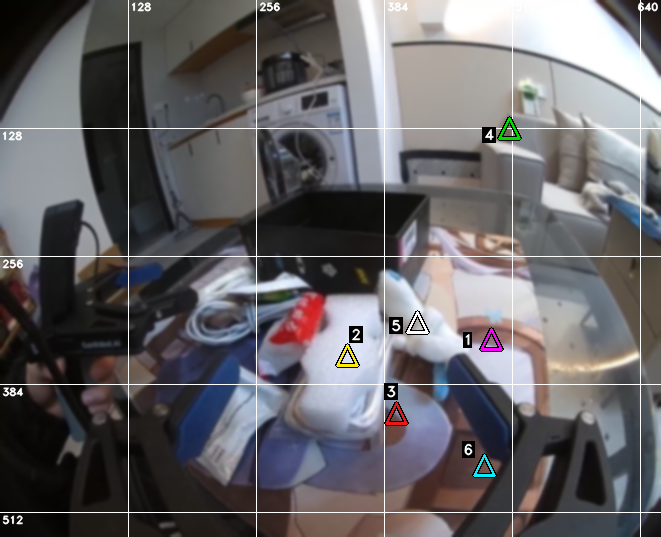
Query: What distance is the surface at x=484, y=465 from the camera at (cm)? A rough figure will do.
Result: 10
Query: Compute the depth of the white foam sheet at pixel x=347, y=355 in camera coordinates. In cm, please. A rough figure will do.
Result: 13
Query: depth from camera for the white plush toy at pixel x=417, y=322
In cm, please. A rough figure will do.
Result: 16
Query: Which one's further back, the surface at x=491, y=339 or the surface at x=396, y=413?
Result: surface at x=491, y=339
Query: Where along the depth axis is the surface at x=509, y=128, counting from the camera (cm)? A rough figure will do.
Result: 102
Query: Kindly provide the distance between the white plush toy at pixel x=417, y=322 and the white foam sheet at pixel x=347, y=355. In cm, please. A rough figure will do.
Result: 6
